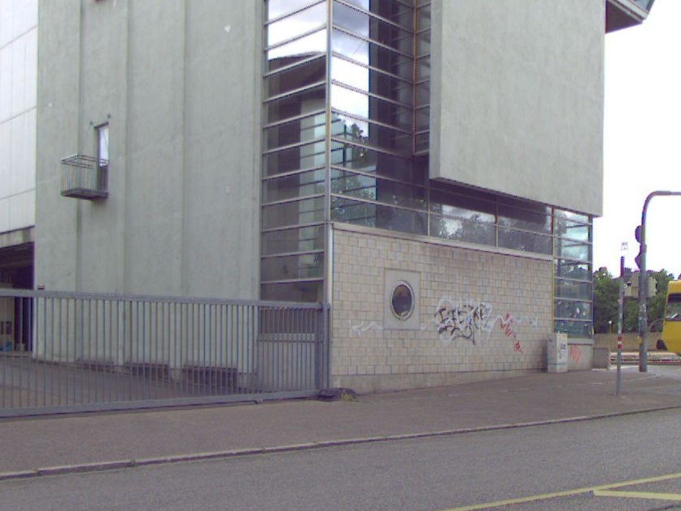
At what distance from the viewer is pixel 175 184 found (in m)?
21.5

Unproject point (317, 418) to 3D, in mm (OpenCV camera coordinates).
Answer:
(-371, 2492, 12549)

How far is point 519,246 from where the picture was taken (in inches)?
913

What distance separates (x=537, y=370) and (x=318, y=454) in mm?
13434

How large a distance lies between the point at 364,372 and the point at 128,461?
31.9 ft

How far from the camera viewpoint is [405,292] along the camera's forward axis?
63.9ft

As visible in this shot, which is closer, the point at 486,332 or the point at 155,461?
the point at 155,461

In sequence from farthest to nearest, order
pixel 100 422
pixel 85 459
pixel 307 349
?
pixel 307 349 > pixel 100 422 > pixel 85 459

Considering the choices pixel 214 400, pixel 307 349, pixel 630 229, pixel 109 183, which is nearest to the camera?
pixel 214 400

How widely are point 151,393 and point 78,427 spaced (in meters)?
5.22

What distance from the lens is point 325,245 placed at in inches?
697

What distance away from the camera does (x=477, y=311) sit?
2158cm

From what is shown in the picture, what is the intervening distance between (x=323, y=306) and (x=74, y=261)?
38.0ft

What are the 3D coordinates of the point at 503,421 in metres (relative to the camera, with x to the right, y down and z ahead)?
(2.65, 2.60, 12.83)

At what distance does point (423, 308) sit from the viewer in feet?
65.6

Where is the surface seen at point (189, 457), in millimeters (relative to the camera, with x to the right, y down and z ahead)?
(-1754, 2271, 9117)

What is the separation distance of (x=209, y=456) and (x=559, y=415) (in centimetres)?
676

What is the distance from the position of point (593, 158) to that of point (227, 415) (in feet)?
52.4

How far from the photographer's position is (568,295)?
25144 millimetres

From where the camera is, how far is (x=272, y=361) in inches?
728

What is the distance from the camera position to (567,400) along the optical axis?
15.5 m

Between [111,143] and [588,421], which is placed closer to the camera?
[588,421]

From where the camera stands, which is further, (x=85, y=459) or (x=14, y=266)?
(x=14, y=266)
